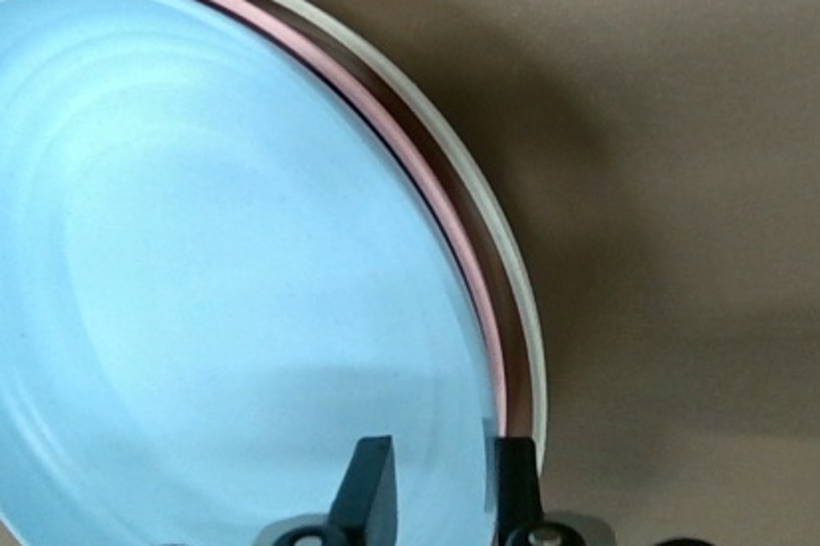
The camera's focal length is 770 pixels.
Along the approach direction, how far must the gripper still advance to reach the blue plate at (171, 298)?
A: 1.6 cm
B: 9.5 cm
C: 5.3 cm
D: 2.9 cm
C
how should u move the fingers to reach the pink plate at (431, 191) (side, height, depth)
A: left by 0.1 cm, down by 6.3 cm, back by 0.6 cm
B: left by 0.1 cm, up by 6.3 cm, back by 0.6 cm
B
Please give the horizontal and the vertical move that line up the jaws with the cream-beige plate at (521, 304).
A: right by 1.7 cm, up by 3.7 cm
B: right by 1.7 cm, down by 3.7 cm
A
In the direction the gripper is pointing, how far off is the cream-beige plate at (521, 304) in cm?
0.8 cm
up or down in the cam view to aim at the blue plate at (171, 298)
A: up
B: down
A
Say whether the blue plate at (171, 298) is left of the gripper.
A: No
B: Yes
B
